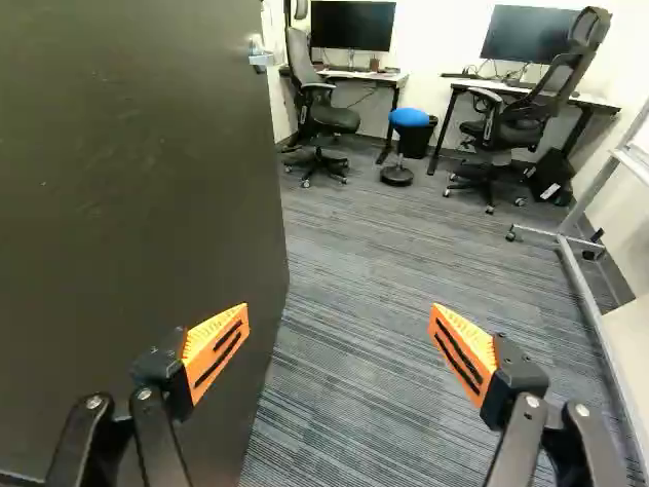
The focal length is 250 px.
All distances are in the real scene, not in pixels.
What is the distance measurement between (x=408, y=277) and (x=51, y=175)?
1.41m

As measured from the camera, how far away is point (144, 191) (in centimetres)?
32.6

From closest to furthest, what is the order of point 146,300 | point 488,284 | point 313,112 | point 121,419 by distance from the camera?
point 121,419 < point 146,300 < point 488,284 < point 313,112

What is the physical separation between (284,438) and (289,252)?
0.97 metres

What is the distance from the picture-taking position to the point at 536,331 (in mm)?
1132

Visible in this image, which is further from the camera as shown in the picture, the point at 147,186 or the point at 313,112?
the point at 313,112

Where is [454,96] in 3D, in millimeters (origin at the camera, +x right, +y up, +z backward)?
(1200, 1361, -2267)

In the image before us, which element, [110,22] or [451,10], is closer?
[110,22]

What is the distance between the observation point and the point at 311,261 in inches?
58.86

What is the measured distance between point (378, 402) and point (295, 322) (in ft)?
1.62

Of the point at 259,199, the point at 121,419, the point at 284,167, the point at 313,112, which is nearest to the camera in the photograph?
the point at 121,419

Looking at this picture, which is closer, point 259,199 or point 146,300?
point 146,300

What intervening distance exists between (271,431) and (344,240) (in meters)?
1.11

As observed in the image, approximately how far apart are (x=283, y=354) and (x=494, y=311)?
108.1cm

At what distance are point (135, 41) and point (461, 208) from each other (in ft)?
7.15

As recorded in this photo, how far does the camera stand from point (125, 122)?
0.953 ft

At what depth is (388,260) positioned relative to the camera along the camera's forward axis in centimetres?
151.1

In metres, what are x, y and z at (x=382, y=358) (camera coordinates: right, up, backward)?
(0.254, -0.501, -1.039)

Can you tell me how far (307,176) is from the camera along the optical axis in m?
2.24

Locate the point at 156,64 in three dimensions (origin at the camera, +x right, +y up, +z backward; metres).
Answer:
(-0.218, 0.233, -0.328)

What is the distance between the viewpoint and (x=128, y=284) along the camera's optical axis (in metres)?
0.31

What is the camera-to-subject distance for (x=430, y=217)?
1884 millimetres

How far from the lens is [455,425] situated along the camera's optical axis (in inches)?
33.18
